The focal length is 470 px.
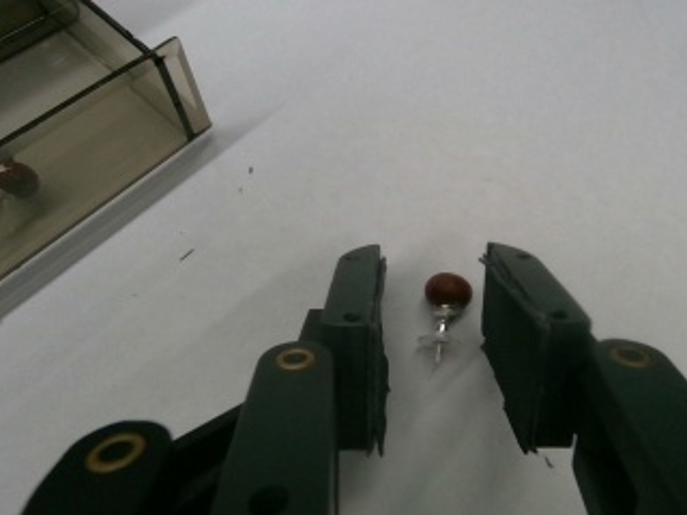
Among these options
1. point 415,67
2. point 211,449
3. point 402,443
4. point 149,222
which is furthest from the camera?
point 415,67

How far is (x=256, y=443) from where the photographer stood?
0.053 meters

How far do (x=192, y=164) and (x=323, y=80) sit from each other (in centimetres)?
4.7

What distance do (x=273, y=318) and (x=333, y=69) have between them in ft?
0.266

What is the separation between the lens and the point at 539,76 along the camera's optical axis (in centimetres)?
14.6

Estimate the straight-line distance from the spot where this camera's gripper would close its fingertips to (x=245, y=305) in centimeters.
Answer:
4.3

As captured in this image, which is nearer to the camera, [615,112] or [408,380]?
[408,380]

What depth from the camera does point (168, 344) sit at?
0.111 metres

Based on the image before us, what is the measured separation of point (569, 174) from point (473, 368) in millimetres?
66

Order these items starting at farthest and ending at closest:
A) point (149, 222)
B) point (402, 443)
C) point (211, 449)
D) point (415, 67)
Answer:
point (415, 67), point (149, 222), point (402, 443), point (211, 449)

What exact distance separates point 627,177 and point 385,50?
0.085 metres

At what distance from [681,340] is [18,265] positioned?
0.534ft

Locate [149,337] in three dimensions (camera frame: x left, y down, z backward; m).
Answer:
(0.044, 0.019, -0.112)

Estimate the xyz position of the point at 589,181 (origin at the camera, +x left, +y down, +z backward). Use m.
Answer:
(-0.072, -0.022, -0.130)

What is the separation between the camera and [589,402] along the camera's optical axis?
0.064 m

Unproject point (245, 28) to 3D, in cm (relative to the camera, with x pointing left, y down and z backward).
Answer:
(3.1, -7.3, -15.2)

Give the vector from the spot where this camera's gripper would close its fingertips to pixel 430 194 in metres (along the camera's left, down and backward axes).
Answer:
(-0.004, -0.025, -0.015)

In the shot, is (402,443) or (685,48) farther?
(685,48)

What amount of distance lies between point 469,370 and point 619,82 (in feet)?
0.364

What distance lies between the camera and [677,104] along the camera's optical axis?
0.142m

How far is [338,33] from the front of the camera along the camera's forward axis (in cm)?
15.2

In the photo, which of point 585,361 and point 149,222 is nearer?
point 585,361

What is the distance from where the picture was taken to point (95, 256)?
0.393 feet

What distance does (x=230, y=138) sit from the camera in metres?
0.135

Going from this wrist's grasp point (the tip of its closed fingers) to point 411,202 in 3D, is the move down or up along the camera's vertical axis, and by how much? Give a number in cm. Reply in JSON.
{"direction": "up", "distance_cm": 2.3}

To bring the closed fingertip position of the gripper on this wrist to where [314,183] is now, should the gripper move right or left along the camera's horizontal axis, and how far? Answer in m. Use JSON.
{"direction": "left", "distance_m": 0.027}

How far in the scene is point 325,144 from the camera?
0.440 ft
